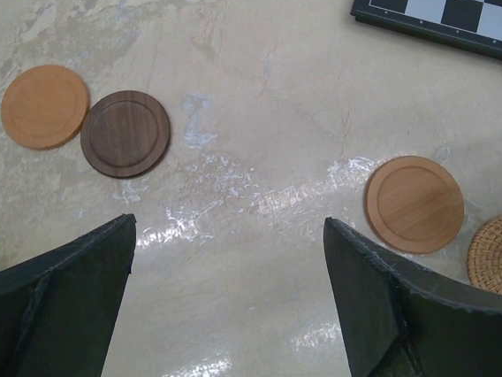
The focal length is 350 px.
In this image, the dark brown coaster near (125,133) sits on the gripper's left.
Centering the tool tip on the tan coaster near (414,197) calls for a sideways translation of 0.16 meters right.
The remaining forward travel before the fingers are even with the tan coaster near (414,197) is 0.11 meters.
